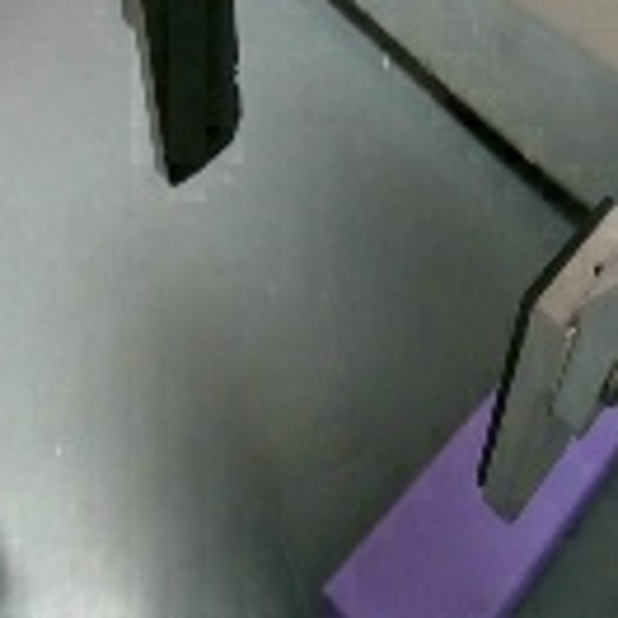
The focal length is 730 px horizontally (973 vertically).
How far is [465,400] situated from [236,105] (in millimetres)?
95

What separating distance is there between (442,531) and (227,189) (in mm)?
132

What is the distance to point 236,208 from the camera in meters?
0.262

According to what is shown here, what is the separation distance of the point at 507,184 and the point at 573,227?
26mm

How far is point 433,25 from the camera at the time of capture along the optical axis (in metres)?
0.300

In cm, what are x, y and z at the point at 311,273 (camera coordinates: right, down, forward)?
(0.1, -0.8, 24.7)

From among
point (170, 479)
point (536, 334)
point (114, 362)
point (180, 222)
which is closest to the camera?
point (536, 334)

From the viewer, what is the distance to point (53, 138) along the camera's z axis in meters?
0.276

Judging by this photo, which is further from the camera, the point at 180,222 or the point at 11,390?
the point at 180,222

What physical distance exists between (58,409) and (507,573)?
0.131m

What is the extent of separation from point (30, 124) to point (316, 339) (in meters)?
0.131

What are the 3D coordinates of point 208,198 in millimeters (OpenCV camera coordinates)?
(-36, -29, 264)

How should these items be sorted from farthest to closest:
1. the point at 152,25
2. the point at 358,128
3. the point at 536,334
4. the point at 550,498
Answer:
the point at 358,128 → the point at 550,498 → the point at 152,25 → the point at 536,334

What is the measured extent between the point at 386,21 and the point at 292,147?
6.5cm

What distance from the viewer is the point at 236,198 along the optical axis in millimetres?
264

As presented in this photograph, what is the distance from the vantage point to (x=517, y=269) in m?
0.254

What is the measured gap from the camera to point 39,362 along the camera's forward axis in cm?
22.2

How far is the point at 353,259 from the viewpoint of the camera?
0.826 feet

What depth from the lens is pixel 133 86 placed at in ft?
0.968

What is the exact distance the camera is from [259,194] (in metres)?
0.267

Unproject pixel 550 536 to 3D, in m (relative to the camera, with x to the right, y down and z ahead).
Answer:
(0.060, 0.042, 0.177)

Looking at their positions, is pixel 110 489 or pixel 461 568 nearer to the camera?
pixel 461 568

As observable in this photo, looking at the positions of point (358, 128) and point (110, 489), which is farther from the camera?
point (358, 128)
